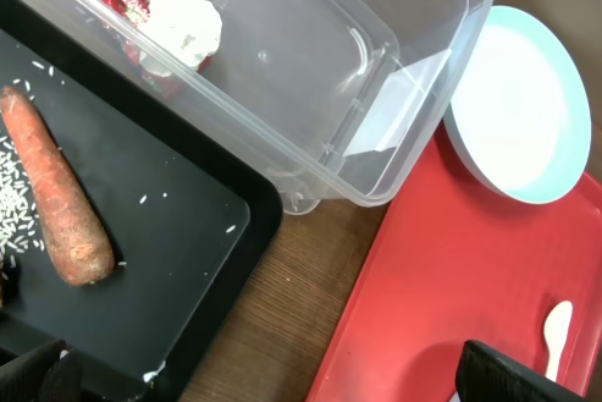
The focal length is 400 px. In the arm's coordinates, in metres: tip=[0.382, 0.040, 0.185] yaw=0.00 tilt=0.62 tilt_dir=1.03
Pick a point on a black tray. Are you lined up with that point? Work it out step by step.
Black tray: pixel (141, 319)
Going straight down, the gripper lands at: (170, 285)
Gap right in the picture ≈ -0.020 m
Gap up in the picture ≈ -0.023 m
Picture right, in the arm's axes = (cos(yaw), sin(yaw)) = (cos(0.00), sin(0.00)) = (1.000, 0.000)
Picture up, in the arm's axes = (-sin(yaw), cos(yaw)) = (0.000, 1.000)
Move = gap right × picture right + gap up × picture up = -0.020 × (1.000, 0.000) + (-0.023) × (0.000, 1.000) = (-0.020, -0.023) m
Target = tip + move = (0.382, 0.040) + (-0.020, -0.023) = (0.362, 0.017) m
Length of the move = √((-0.020)² + (-0.023)²) = 0.030 m
Lined up (within 0.02 m)? 0.030 ≥ 0.02, so no
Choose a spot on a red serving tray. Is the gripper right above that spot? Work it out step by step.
Red serving tray: pixel (480, 258)
Going straight down, the gripper lands at: (170, 285)
Gap right in the picture ≈ 0.290 m
Gap up in the picture ≈ 0.017 m
Picture right, in the arm's axes = (cos(yaw), sin(yaw)) = (cos(0.00), sin(0.00)) = (1.000, 0.000)
Picture up, in the arm's axes = (-sin(yaw), cos(yaw)) = (0.000, 1.000)
Move = gap right × picture right + gap up × picture up = 0.290 × (1.000, 0.000) + 0.017 × (0.000, 1.000) = (0.290, 0.017) m
Target = tip + move = (0.382, 0.040) + (0.290, 0.017) = (0.672, 0.057) m
Length of the move = √(0.290² + 0.017²) = 0.290 m
Lined up (within 0.02 m)? 0.290 ≥ 0.02, so no
